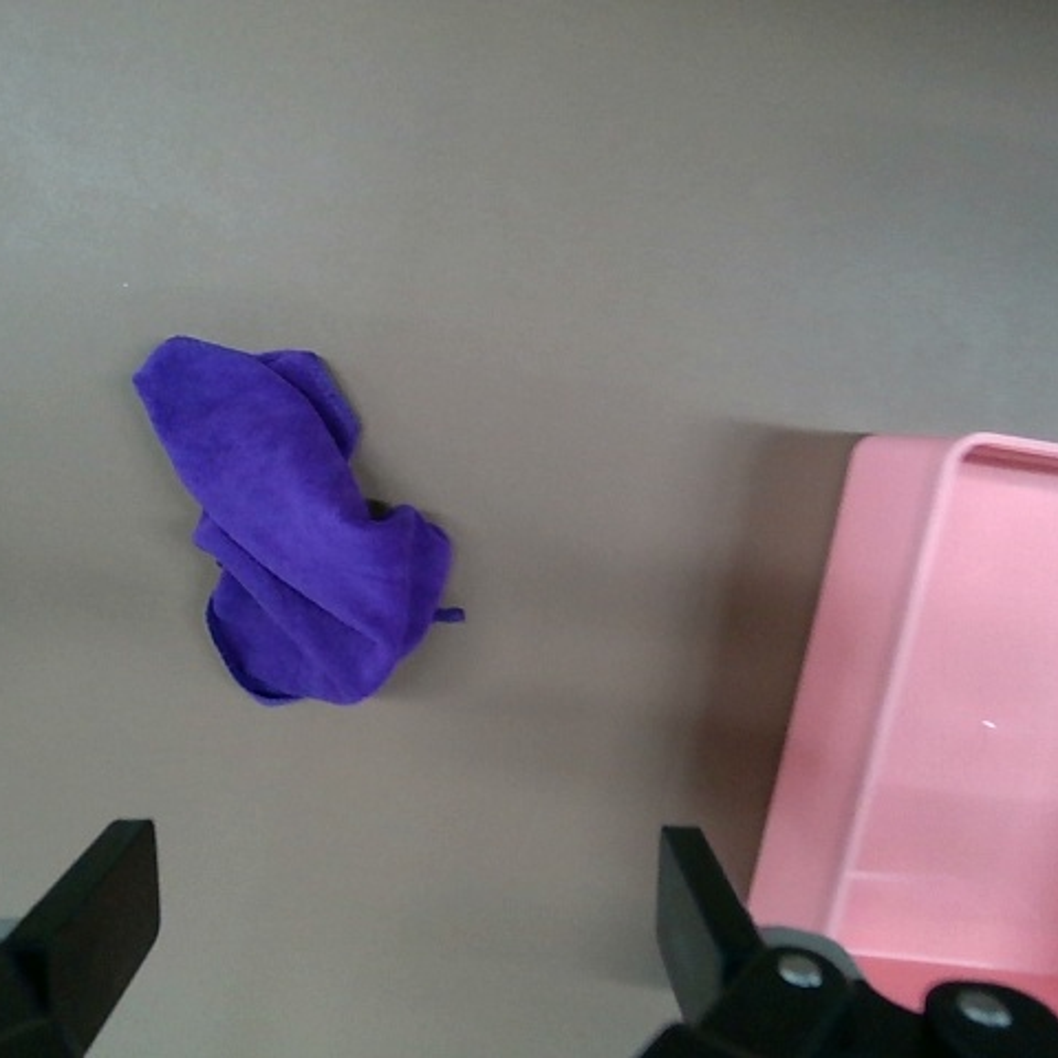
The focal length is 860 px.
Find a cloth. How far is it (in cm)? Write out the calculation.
Location: (327, 594)
Opposite edges: (259, 355), (363, 697)
Apparent size = √((363 − 259)² + (697 − 355)²) = 357 px
Actual size ≈ 16.7 cm
Distance = focal length × actual size / apparent size = 860 × 16.7 / 357 = 40.2 cm
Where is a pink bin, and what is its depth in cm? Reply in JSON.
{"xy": [968, 825], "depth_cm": 48.3}
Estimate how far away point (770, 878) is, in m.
0.465
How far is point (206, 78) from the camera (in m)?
0.395
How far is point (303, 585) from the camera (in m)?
0.385
